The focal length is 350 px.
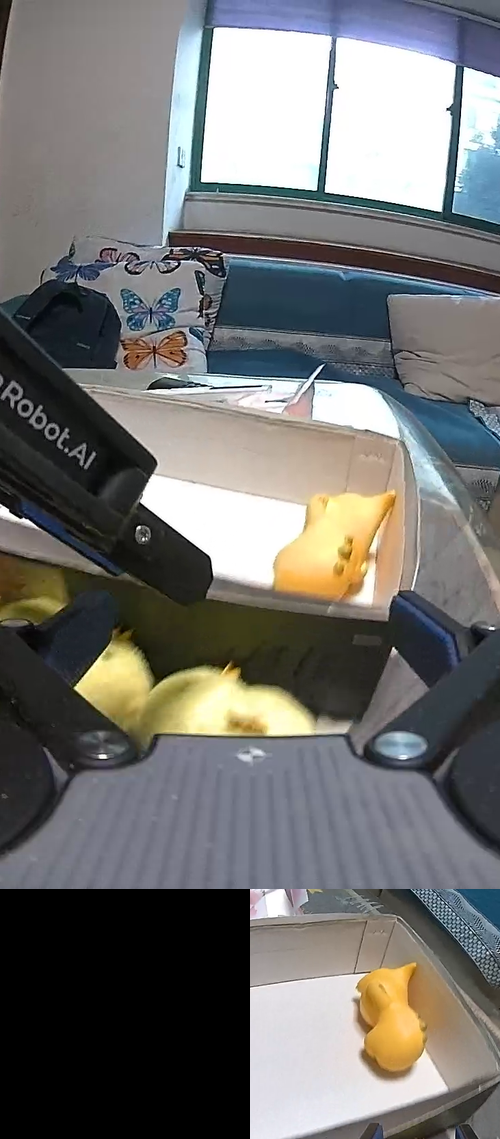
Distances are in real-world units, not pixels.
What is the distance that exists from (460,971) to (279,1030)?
1123 mm

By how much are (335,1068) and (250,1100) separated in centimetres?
7.4

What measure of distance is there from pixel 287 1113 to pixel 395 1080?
9.3 cm

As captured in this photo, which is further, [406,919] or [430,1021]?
[406,919]

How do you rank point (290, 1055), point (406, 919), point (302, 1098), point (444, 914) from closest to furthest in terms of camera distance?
point (302, 1098)
point (290, 1055)
point (444, 914)
point (406, 919)

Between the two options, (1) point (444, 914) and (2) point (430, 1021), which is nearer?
(2) point (430, 1021)

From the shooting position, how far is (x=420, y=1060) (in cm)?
30.6

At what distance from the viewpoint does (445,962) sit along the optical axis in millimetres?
1384

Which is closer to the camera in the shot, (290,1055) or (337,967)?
(290,1055)

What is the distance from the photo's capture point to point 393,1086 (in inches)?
11.14

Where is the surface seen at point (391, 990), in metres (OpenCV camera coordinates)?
(0.013, -0.019, 0.295)

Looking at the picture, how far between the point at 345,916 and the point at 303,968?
0.06 metres

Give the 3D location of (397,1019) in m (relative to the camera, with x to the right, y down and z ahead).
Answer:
(0.017, 0.004, 0.272)

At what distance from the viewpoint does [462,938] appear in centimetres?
122.1

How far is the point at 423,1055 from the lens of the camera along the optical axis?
30.9 centimetres

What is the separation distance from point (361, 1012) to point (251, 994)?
0.11 m

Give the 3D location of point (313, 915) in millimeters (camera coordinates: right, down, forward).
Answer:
(-56, -88, 307)

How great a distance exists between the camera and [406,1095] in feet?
0.92

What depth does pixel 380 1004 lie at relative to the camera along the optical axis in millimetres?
282

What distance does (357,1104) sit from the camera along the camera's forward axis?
0.865 ft

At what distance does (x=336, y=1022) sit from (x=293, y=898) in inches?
5.27

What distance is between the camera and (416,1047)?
267mm

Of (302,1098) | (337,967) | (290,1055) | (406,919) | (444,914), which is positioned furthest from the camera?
(406,919)
